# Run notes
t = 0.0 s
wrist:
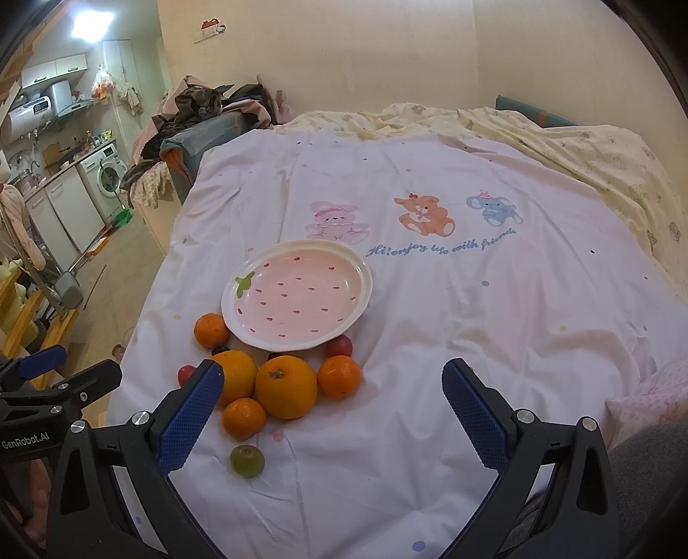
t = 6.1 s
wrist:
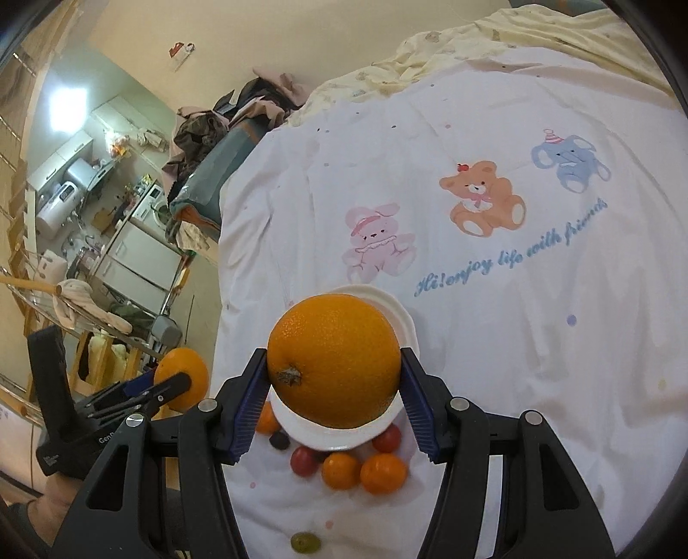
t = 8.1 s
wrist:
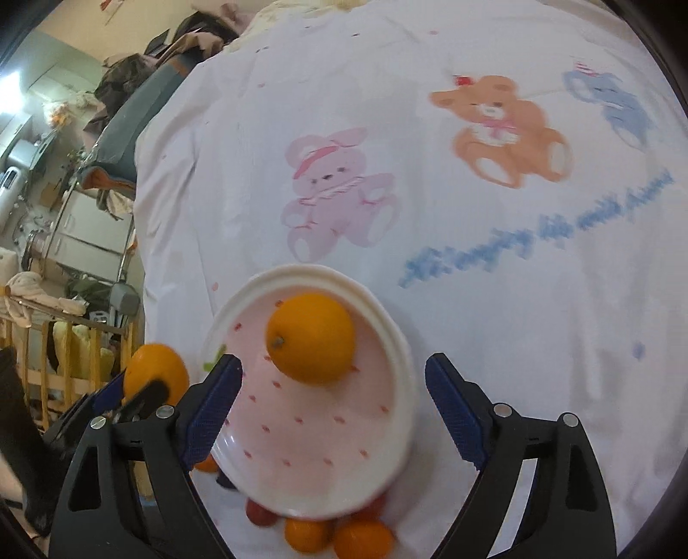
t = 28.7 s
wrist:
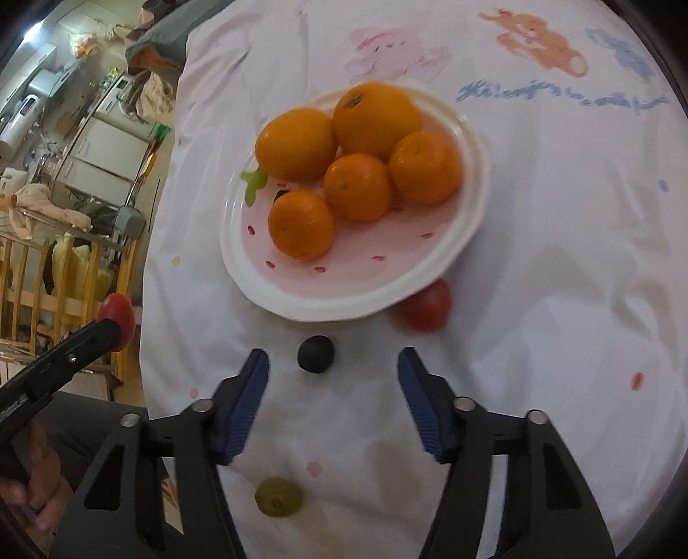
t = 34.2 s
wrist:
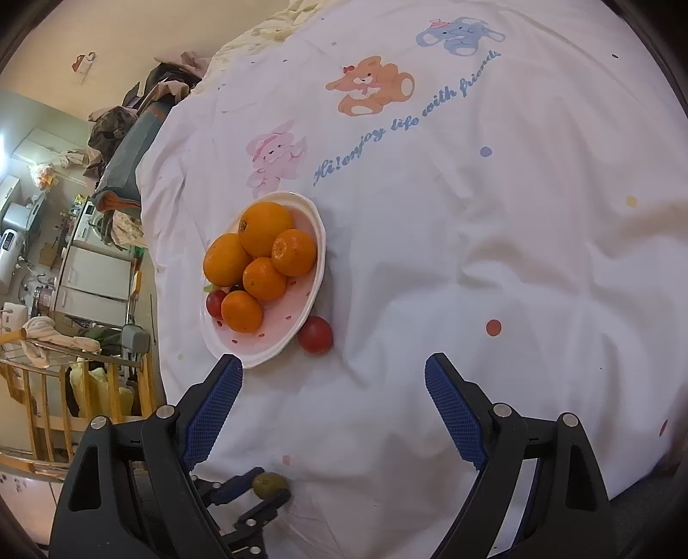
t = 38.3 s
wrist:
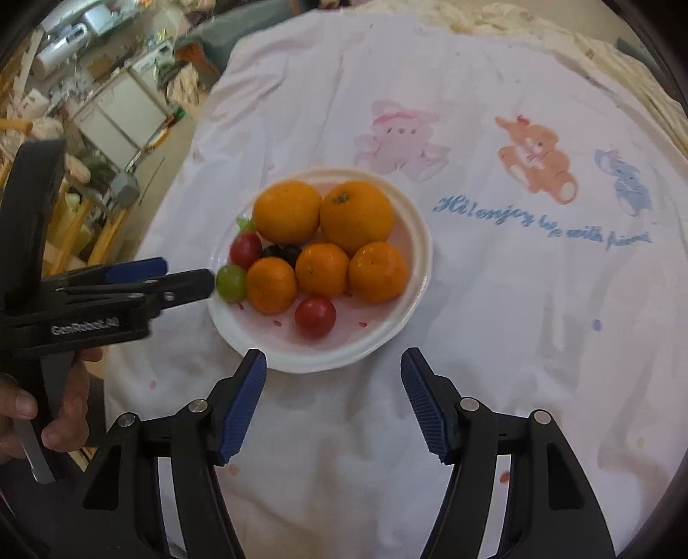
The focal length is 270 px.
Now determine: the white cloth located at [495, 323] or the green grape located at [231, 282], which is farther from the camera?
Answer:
the green grape
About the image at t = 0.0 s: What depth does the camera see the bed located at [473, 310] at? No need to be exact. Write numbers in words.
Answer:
thirty centimetres
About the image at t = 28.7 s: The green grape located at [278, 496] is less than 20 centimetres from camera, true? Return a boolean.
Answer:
true
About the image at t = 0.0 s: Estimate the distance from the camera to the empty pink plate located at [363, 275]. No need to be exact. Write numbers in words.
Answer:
thirty-five centimetres
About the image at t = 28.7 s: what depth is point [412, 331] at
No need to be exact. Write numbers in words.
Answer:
fourteen centimetres
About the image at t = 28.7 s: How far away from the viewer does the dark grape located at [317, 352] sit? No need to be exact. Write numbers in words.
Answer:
fifteen centimetres
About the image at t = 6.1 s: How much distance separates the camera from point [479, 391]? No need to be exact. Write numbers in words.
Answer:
twenty centimetres
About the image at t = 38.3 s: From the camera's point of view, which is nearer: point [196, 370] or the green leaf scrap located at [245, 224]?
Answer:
point [196, 370]
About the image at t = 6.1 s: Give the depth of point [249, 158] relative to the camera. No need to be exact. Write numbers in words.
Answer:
sixty-seven centimetres
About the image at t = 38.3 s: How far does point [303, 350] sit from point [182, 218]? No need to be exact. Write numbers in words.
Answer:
twenty-two centimetres
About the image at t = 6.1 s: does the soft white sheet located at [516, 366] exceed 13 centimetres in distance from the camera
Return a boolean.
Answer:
true
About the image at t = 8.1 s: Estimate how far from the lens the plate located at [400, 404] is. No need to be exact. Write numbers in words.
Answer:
fourteen centimetres
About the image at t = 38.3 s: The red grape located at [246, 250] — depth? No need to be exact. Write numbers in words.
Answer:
twenty-three centimetres
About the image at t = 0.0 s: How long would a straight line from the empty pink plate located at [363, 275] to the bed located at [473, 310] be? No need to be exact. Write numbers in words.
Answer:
fifteen centimetres
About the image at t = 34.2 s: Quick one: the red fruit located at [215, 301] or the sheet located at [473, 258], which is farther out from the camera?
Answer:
the red fruit
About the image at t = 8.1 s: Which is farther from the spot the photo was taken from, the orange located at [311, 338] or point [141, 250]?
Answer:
point [141, 250]
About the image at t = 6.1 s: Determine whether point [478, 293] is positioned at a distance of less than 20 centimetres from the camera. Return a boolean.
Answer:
false
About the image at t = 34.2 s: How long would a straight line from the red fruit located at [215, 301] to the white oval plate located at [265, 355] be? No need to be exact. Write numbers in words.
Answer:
eleven centimetres
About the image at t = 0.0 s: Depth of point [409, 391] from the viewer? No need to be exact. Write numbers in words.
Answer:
twenty-three centimetres
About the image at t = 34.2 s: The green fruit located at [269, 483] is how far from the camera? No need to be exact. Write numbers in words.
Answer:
eighteen centimetres
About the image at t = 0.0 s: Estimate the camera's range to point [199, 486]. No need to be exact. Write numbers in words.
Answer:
seventeen centimetres
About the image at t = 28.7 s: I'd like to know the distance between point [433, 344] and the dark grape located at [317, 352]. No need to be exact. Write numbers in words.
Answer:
seven centimetres
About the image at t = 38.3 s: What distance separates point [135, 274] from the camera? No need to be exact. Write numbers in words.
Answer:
seventeen centimetres
